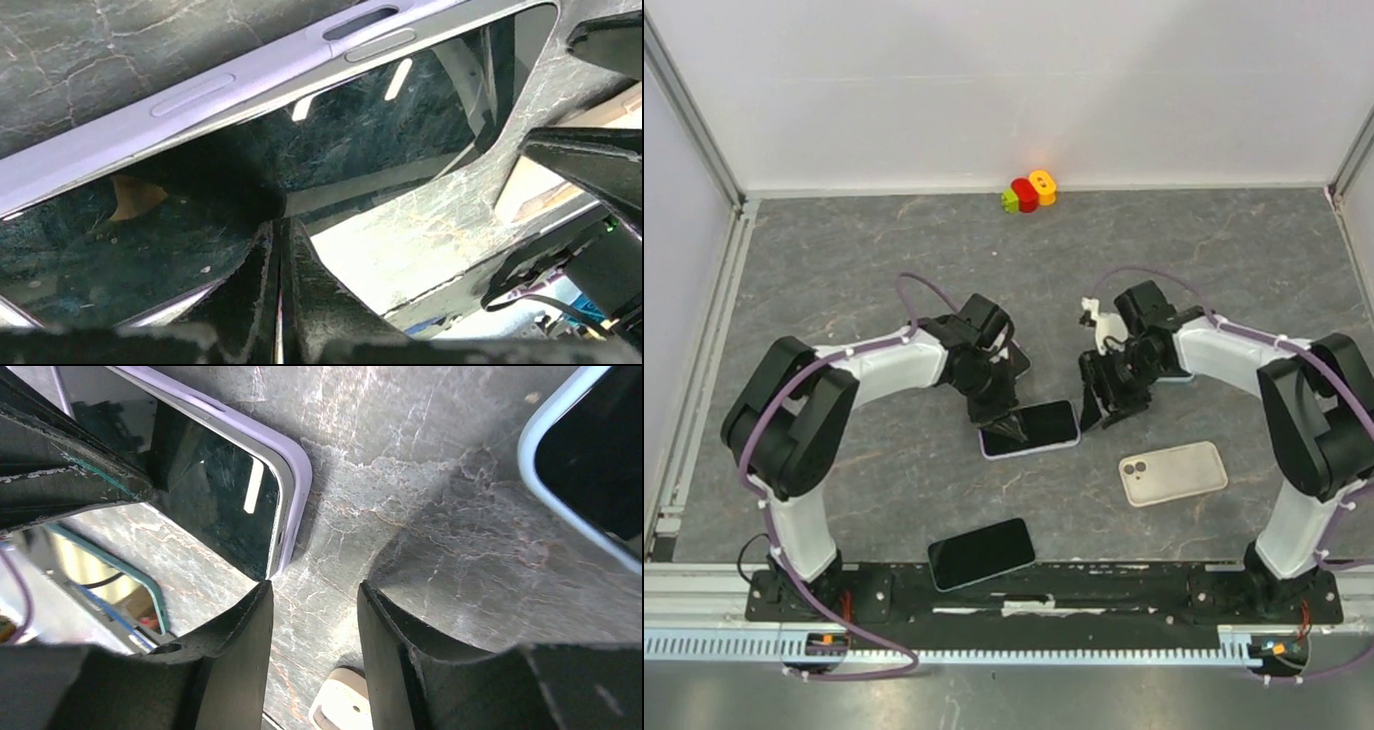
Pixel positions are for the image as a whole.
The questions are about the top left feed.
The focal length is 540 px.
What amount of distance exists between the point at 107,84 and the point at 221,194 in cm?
3.8

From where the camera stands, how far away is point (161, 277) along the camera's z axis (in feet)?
0.467

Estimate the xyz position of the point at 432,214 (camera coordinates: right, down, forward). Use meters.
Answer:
(0.051, 0.015, 0.253)

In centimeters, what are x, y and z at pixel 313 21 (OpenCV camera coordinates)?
(-0.2, -3.6, 11.9)

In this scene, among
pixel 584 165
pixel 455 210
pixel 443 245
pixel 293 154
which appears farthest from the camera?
pixel 443 245

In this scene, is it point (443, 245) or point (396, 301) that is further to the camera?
point (396, 301)

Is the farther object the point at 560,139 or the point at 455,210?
the point at 455,210

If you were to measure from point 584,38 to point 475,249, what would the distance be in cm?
18.6

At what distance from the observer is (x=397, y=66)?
12.0 cm

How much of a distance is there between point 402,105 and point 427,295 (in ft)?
0.830

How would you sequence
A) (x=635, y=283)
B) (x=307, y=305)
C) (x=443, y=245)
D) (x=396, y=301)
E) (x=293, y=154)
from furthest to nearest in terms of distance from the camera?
(x=635, y=283)
(x=396, y=301)
(x=443, y=245)
(x=293, y=154)
(x=307, y=305)

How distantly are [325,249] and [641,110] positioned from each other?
0.175 m

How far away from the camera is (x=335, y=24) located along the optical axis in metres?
0.115

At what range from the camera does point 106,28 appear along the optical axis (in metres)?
0.092

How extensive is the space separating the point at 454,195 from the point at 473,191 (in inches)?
0.55

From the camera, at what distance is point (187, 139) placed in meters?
0.104

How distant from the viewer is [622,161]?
154 mm

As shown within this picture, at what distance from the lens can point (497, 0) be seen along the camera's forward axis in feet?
0.407

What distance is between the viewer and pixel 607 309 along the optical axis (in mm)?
428

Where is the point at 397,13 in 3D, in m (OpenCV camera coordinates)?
(0.017, -0.038, 0.119)

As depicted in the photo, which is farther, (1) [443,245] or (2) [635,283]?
(2) [635,283]

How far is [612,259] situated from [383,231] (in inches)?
11.22

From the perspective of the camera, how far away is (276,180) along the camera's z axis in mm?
133
